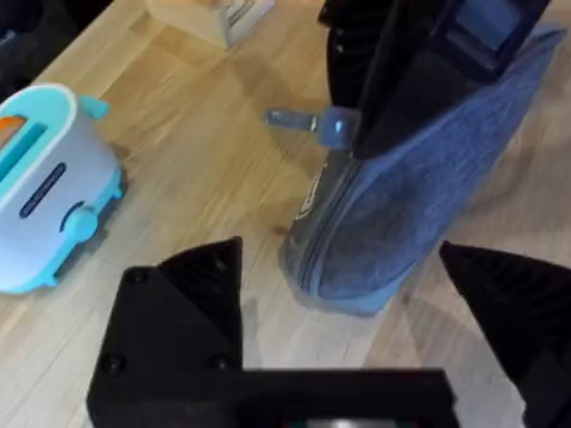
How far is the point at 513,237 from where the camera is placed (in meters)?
0.308

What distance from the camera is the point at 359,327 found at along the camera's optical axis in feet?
0.947

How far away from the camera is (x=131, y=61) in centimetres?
42.9

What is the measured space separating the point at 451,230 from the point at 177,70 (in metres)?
0.285

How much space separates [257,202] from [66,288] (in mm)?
163

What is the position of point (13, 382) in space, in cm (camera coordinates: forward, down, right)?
(29.1, 12.0, -19.3)

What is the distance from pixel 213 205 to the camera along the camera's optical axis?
0.342 metres

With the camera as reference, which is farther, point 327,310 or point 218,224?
point 218,224

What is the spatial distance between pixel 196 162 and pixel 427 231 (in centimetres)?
19.7

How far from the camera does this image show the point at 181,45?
1.419ft

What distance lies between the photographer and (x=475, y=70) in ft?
0.502

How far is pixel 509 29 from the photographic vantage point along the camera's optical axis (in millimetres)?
147

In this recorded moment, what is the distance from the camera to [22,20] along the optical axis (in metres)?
1.138

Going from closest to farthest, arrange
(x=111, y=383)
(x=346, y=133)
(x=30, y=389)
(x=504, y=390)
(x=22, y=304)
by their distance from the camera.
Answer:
(x=111, y=383)
(x=346, y=133)
(x=504, y=390)
(x=30, y=389)
(x=22, y=304)

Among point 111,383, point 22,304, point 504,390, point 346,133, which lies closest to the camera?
point 111,383

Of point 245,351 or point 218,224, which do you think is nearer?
point 245,351

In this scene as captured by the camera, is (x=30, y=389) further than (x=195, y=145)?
No

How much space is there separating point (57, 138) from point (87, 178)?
41 mm

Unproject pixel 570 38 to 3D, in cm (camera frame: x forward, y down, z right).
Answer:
(38.2, -14.5, 23.3)

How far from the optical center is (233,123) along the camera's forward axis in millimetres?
378

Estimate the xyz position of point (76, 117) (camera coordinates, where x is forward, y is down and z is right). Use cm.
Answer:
(28.0, -6.5, -14.0)

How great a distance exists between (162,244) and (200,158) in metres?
0.082

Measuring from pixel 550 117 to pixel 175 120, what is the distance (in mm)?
302
